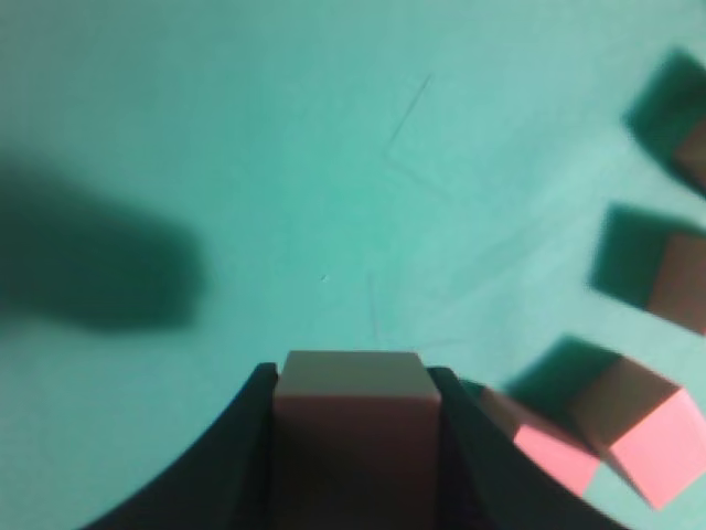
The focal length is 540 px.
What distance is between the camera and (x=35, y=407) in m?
0.174

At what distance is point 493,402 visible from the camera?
18.5cm

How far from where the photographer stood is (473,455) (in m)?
0.082

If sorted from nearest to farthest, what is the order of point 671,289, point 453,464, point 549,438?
1. point 453,464
2. point 549,438
3. point 671,289

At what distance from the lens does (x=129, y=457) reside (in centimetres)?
17.9

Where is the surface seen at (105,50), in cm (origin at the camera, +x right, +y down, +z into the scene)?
(-7.5, -5.8, 16.3)

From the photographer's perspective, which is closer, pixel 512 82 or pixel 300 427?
pixel 300 427

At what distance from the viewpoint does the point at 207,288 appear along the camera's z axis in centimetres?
17.6

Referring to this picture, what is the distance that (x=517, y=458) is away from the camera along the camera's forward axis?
0.082 meters

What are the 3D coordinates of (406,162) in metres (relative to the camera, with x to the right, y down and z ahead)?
(0.017, -0.027, 0.178)

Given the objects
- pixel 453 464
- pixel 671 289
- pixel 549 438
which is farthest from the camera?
pixel 671 289

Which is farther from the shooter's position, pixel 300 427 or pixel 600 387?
pixel 600 387

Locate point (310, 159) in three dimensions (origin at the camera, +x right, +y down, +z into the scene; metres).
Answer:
(-0.015, -0.028, 0.174)

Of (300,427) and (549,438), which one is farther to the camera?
(549,438)

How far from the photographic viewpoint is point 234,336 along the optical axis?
0.179 meters

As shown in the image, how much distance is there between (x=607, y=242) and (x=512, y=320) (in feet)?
0.141

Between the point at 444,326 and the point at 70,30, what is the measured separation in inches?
5.88

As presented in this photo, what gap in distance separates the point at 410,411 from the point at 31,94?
5.73 inches

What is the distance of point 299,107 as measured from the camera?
0.172m

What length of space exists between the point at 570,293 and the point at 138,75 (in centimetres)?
16.0

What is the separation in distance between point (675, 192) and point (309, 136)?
0.129 meters

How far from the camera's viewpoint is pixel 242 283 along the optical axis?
0.177m

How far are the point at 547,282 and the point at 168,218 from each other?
0.130 metres
